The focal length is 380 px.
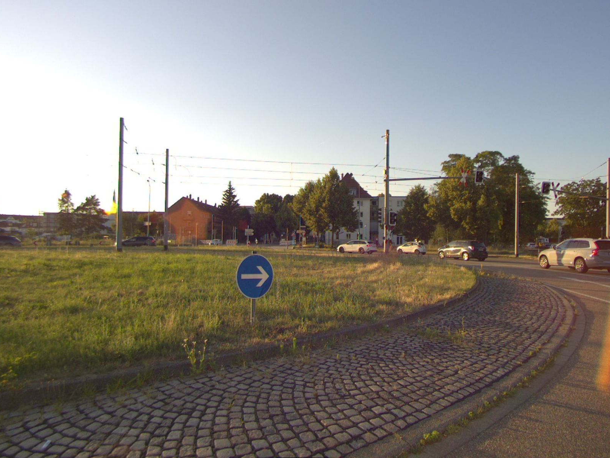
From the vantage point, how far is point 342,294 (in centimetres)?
747

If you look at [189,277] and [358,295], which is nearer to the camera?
[358,295]

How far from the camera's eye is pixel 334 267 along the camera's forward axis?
13.6 metres

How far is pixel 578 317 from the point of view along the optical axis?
7024mm

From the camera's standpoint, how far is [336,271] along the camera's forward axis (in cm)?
1182

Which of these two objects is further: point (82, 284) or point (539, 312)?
point (82, 284)

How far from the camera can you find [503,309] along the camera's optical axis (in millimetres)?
7261

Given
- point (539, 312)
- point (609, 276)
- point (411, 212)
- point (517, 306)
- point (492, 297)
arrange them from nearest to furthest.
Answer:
point (539, 312)
point (517, 306)
point (492, 297)
point (609, 276)
point (411, 212)

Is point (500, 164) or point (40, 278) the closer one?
point (40, 278)

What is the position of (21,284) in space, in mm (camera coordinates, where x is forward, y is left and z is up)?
(7545, 5796, -1100)

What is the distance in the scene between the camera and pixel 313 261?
54.3 ft

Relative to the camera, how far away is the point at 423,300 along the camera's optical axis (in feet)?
24.1

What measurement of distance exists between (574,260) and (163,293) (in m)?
21.4

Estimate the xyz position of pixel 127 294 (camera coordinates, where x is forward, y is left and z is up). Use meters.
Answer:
(6.75, 3.23, -1.13)

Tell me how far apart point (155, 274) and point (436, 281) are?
7.43m

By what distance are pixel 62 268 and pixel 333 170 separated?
5125 cm

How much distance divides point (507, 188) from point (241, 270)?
51999mm

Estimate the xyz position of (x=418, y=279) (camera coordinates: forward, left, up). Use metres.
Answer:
(10.43, -3.13, -1.36)

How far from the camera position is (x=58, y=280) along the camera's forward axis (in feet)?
26.7

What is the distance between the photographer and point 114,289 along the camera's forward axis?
7.21 meters

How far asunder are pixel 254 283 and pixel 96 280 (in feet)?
16.7

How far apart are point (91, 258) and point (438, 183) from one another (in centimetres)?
4826

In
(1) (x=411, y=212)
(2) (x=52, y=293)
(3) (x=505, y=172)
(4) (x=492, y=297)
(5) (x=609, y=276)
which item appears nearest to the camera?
(2) (x=52, y=293)
